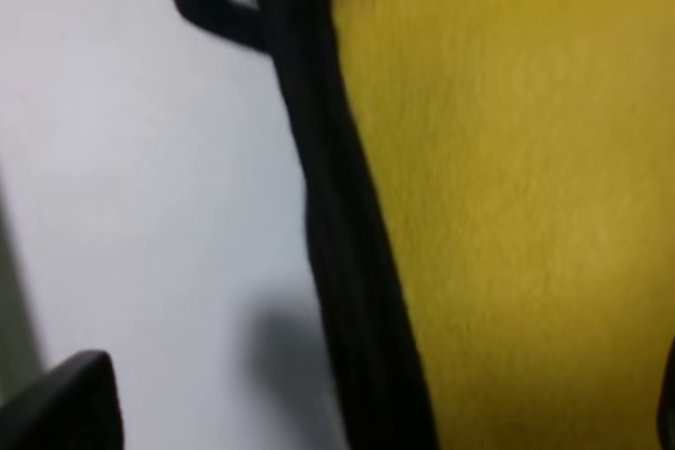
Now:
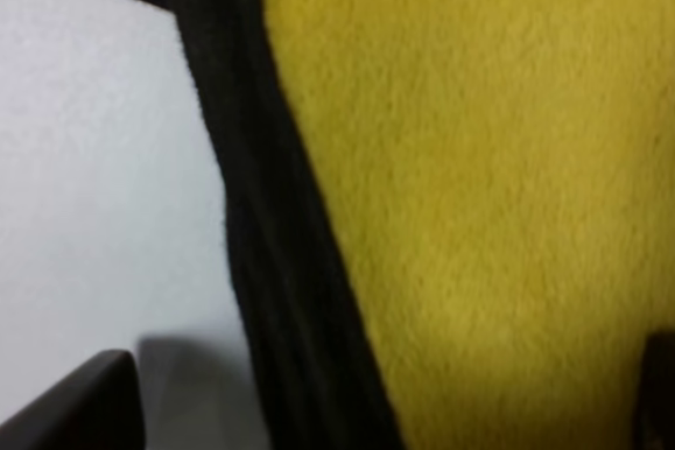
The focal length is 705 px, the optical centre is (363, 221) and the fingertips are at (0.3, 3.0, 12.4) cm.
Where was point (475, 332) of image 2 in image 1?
[491, 297]
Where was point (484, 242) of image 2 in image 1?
[497, 226]
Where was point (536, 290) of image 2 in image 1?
[538, 263]
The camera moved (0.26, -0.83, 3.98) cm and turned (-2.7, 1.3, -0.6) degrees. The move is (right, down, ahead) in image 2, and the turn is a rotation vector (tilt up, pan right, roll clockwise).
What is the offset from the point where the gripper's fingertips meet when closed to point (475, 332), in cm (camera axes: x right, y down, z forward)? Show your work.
In image 1: (491, 297)
Lens distortion: small
With the camera's turn undone = (491, 297) rotated by (2.7, -1.3, 0.6) degrees = (473, 265)
Disparity in y = 265 - 332 = -67 px
Pixels from centre = 265 - 221 = 44 px
Depth = (focal length · move down - pixels from centre · move ahead) / disparity = (705 · (-0.83) - 44 · 3.98) / (-67) = (-585.15 - 175.12) / (-67) = -760.27 / (-67) = 11.3 cm
Right of the camera = (x - centre x) · depth / focal length = (475 - 363) · 11.3 / 705 = 1.8 cm
Down from the camera = (y - centre y) · depth / focal length = (332 - 221) · 11.3 / 705 = 1.8 cm
From the fingertips = (right, down, depth) - fingertips = (1.8, 1.8, 11.3) - (0.3, 3.0, 12.4) = (1.5, -1.2, -1.1) cm
Would the fingertips close on that exact spot? maybe
